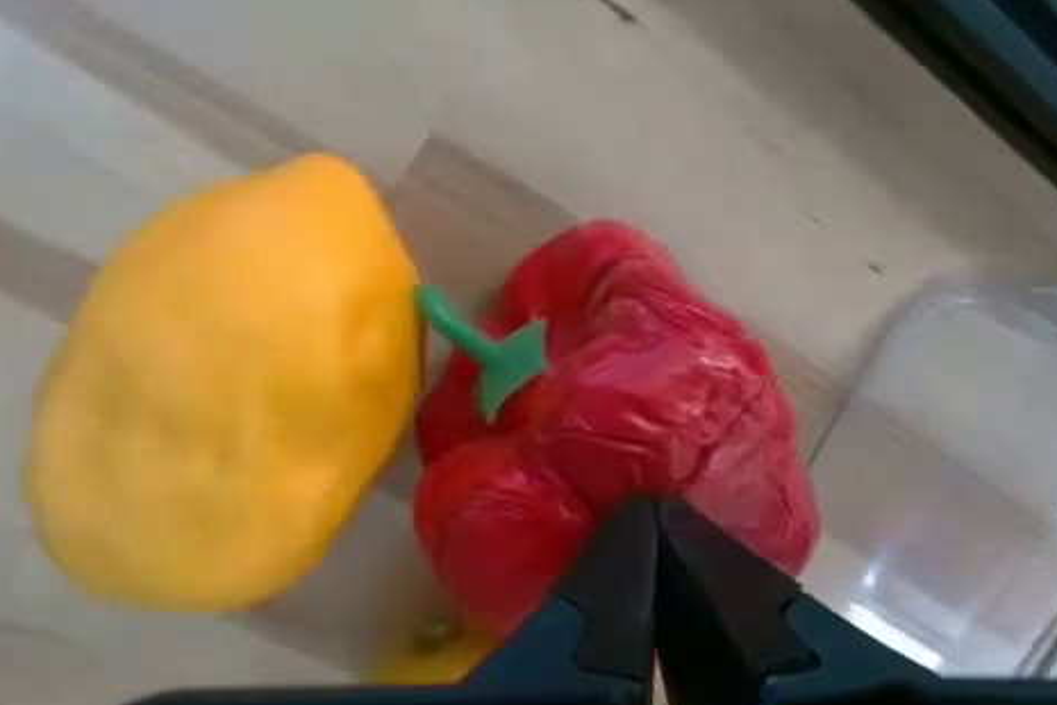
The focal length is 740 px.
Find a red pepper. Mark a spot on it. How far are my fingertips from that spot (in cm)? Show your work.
Where the fingertips would meet: pixel (662, 532), depth ≈ 10.9 cm
Red pepper: pixel (651, 415), depth ≈ 10.7 cm
Ahead = object depth - fingertip depth = 10.7 - 10.9 = -0.2 cm
Right of the fingertips ≈ -0.2 cm
Down from the fingertips ≈ -1.7 cm
Distance = sqrt(ahead^2 + right^2 + down^2) = sqrt((-0.2)^2 + (-0.2)^2 + (-1.7)^2) = 1.7 cm
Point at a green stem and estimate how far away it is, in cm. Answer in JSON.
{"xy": [469, 337], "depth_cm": 12.6}
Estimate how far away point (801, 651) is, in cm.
6.3
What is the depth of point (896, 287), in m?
0.168
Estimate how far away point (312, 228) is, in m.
0.110
